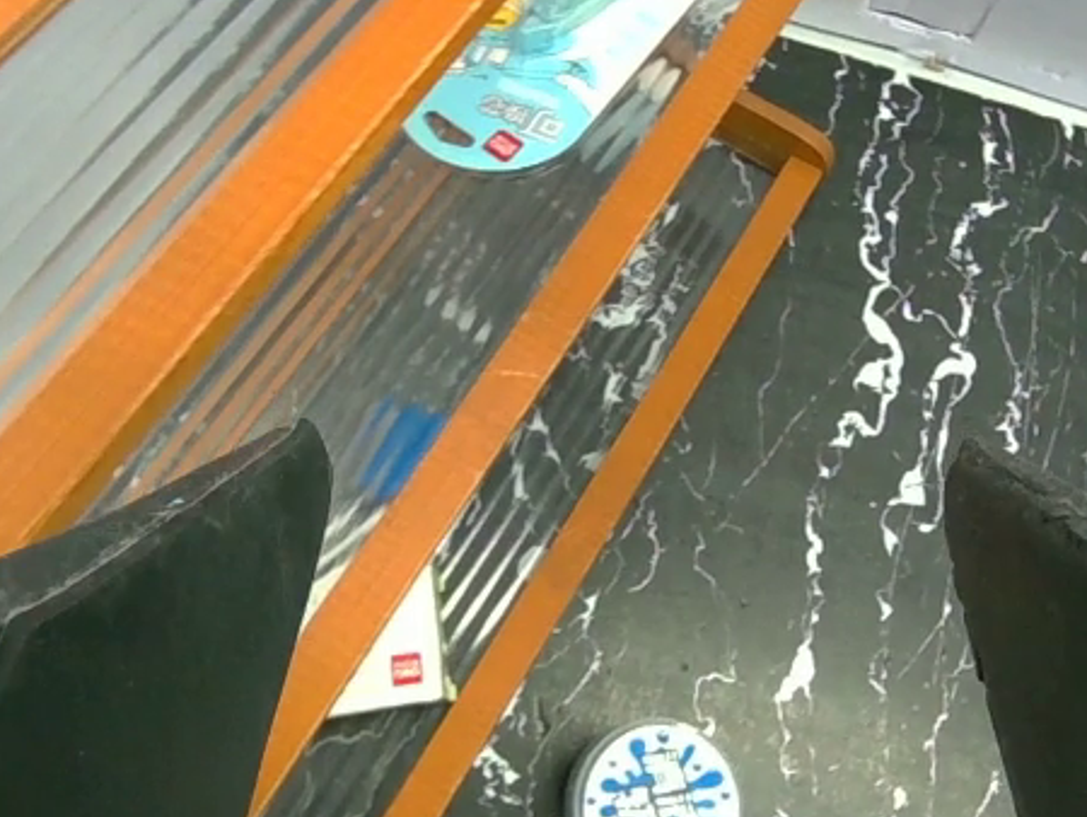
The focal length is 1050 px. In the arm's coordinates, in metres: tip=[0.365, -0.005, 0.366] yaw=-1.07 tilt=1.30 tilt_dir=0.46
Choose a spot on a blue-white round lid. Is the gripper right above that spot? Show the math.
Blue-white round lid: pixel (653, 789)
Spot straight below the gripper: (536, 688)
Error right in the image ≈ 0.043 m
Error up in the image ≈ -0.043 m
Image right, in the arm's axes = (cos(yaw), sin(yaw)) = (cos(-1.07), sin(-1.07)) = (0.480, -0.877)
Image up, in the arm's axes = (-sin(yaw), cos(yaw)) = (0.877, 0.480)
Move = error right × image right + error up × image up = 0.043 × (0.480, -0.877) + (-0.043) × (0.877, 0.480) = (-0.017, -0.058) m
Goal = tip + move = (0.365, -0.005) + (-0.017, -0.058) = (0.348, -0.063) m
Distance to move = √((-0.017)² + (-0.058)²) = 0.060 m
Lined up (within 0.02 m)? 0.060 ≥ 0.02, so no
